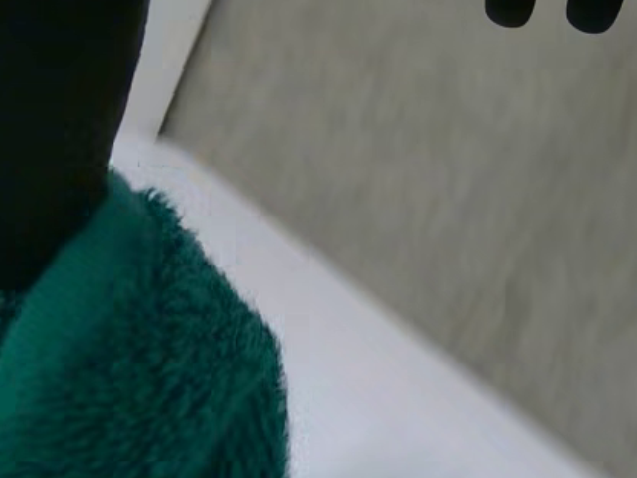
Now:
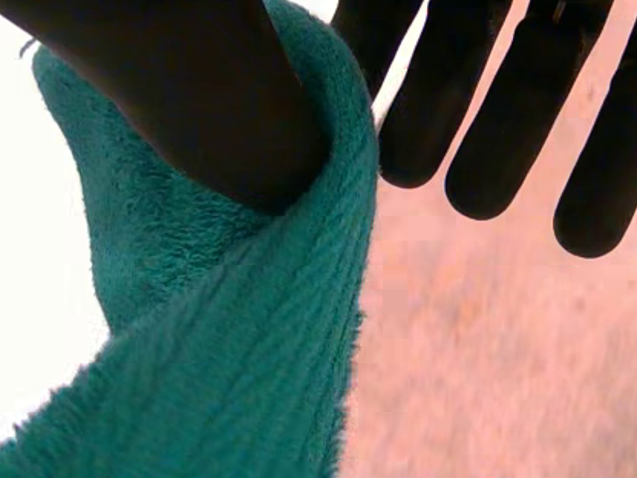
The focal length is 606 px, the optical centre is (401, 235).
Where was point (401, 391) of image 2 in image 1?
[389, 29]
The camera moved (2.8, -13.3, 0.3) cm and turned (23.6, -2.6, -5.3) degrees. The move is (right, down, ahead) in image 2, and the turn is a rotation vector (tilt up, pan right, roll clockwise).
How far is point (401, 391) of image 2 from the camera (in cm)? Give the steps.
In image 1: (389, 29)
Lens distortion: small
Corrected for the turn = (389, 29) rotated by (-23.6, 2.6, 5.3) degrees = (424, 287)
Shift in y = 287 - 391 = -104 px
Pixels from centre = 287 - 235 = 52 px
Depth = (focal length * move down - pixels from centre * move ahead) / shift = (606 * (-13.3) - 52 * 0.3) / (-104) = (-8059.8 - 15.6) / (-104) = -8075.4 / (-104) = 77.6 cm
